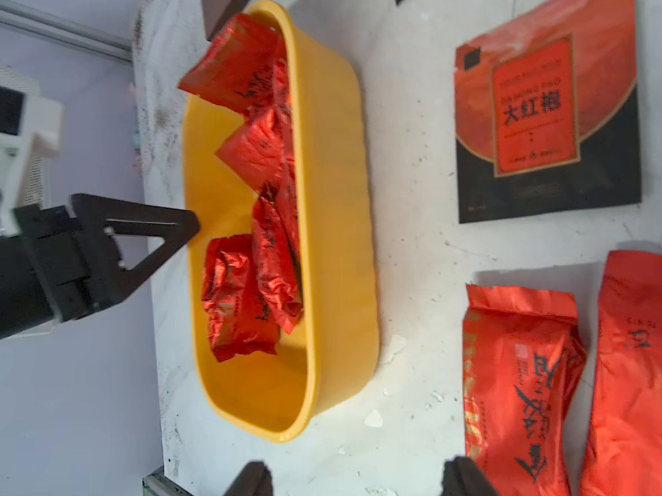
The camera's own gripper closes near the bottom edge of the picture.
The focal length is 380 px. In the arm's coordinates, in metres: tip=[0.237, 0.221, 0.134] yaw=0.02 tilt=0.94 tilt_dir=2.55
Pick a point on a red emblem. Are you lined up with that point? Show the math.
Red emblem: pixel (547, 106)
Where the gripper would land if it went straight down: (532, 395)
Offset right in the image ≈ 0.003 m
Offset up in the image ≈ 0.116 m
Image right, in the arm's axes = (cos(yaw), sin(yaw)) = (cos(0.02), sin(0.02)) = (1.000, 0.020)
Image up, in the arm's axes = (-sin(yaw), cos(yaw)) = (-0.020, 1.000)
Move = offset right · image right + offset up · image up = 0.003 · (1.000, 0.020) + 0.116 · (-0.020, 1.000) = (0.001, 0.116) m
New position = tip + move = (0.237, 0.221) + (0.001, 0.116) = (0.238, 0.337) m
Distance to move = √(0.001² + 0.116²) = 0.116 m
Lined up (within 0.02 m)? 0.116 ≥ 0.02, so no
